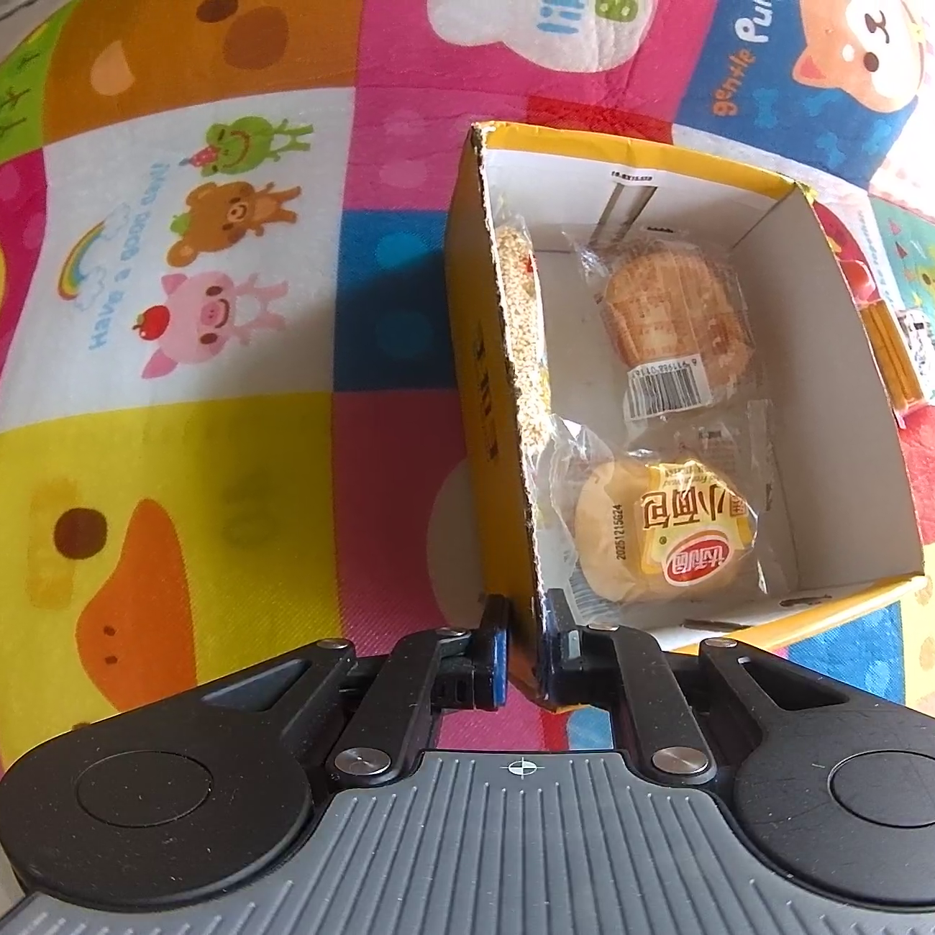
width check, the barcode label at (676, 384) vs 3.5cm: is it wider
No.
Quick one: depth of the yellow cardboard box at (844, 523)?
19.4cm.
Tell me the distance from the camera to the barcode label at (676, 384).
21.1cm.
